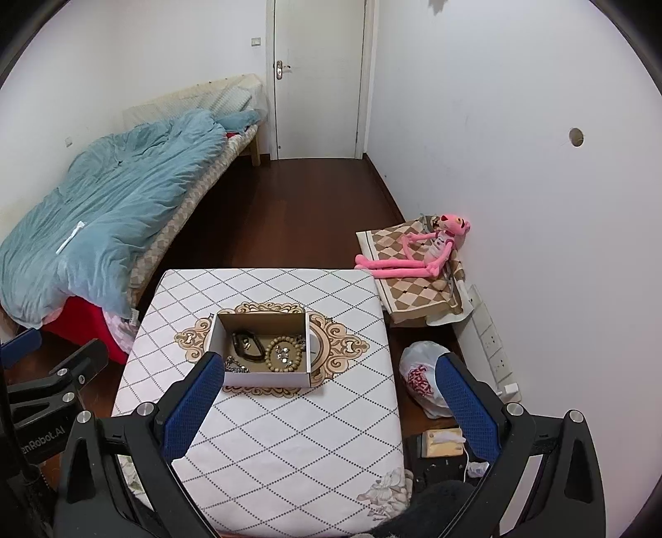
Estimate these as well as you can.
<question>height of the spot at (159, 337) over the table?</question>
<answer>Its height is 0 mm.</answer>
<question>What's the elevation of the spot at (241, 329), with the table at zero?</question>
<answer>Its height is 23 mm.</answer>
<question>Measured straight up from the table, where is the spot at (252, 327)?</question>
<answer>Its height is 31 mm.</answer>
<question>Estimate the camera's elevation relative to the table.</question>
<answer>It's 450 mm up.</answer>
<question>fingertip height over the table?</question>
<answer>The drop is 332 mm.</answer>
